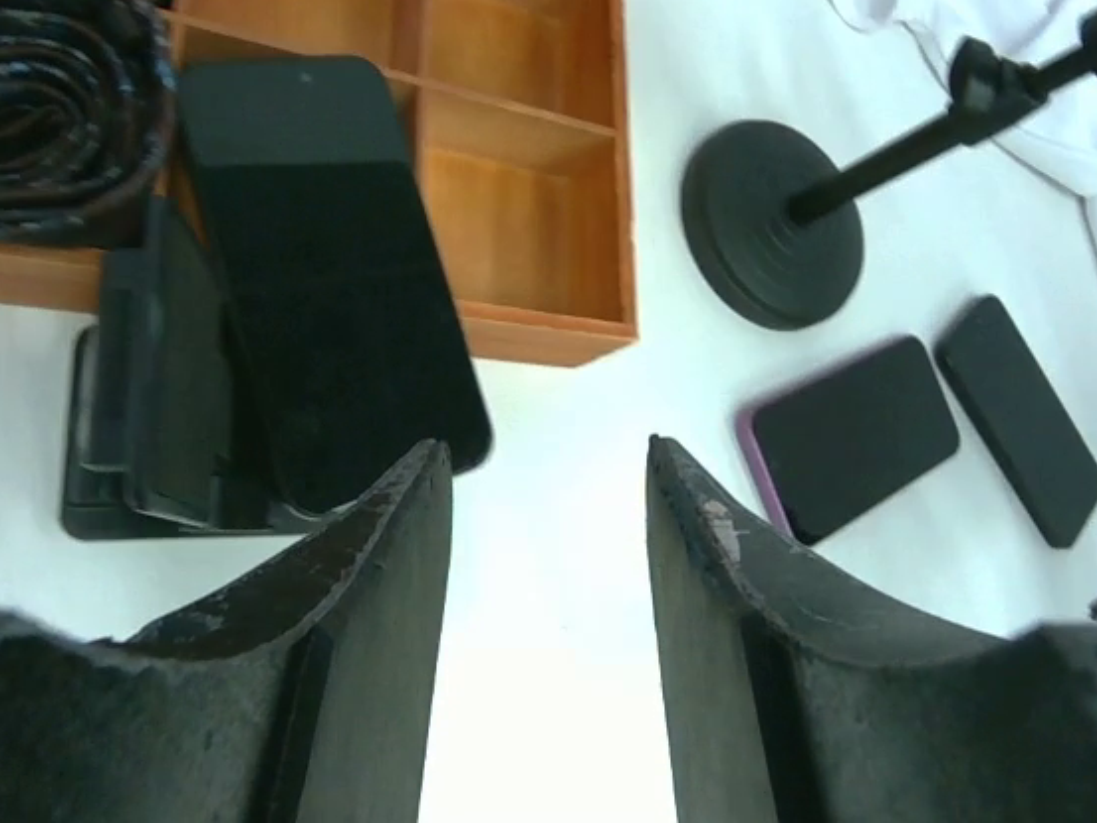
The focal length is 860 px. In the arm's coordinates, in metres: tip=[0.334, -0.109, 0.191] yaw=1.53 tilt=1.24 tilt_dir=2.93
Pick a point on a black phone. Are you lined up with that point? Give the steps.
Black phone: at (990, 367)
Spot straight below the gripper: (317, 546)
Gap right in the image ≈ 0.378 m
Gap up in the image ≈ 0.114 m
Image right, in the arm's axes = (cos(yaw), sin(yaw)) = (cos(1.53), sin(1.53)) = (0.041, 0.999)
Image up, in the arm's axes = (-sin(yaw), cos(yaw)) = (-0.999, 0.041)
Move = gap right × image right + gap up × image up = 0.378 × (0.041, 0.999) + 0.114 × (-0.999, 0.041) = (-0.098, 0.382) m
Goal = tip + move = (0.334, -0.109) + (-0.098, 0.382) = (0.236, 0.273) m
Distance to move = √((-0.098)² + 0.382²) = 0.394 m
Lined up (within 0.02 m)? 0.394 ≥ 0.02, so no
